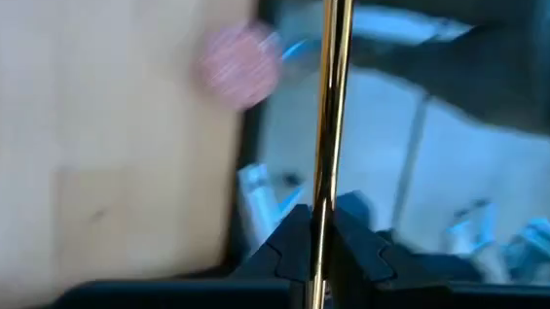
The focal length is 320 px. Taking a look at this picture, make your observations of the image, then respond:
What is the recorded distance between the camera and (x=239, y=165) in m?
0.314

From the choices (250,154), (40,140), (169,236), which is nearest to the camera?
(40,140)

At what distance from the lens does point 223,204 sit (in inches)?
12.36

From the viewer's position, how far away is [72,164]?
0.232 meters

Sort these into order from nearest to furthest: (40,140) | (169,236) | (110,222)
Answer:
(40,140) → (110,222) → (169,236)

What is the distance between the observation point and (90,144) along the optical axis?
9.26 inches

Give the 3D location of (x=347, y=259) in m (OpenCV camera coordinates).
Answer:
(0.017, 0.024, 0.071)

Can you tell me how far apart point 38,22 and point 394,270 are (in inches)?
9.78

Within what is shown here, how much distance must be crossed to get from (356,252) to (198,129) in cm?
23.2

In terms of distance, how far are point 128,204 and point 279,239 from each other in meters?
0.223

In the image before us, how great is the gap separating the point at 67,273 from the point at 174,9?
0.729ft

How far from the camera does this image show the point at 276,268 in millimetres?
62

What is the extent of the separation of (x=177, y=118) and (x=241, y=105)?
0.056 m

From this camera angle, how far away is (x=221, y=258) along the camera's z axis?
1.075ft

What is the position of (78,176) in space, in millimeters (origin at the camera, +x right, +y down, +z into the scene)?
(-145, 16, 236)

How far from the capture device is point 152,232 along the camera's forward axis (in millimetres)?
278

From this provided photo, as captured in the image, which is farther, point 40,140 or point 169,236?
point 169,236

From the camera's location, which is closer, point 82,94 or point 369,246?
point 369,246

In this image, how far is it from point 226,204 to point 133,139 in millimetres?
109

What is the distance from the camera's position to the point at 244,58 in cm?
24.7

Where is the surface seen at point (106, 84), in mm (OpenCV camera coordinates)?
(-122, -51, 233)

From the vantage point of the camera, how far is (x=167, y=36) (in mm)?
249

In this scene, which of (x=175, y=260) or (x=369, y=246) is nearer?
(x=369, y=246)
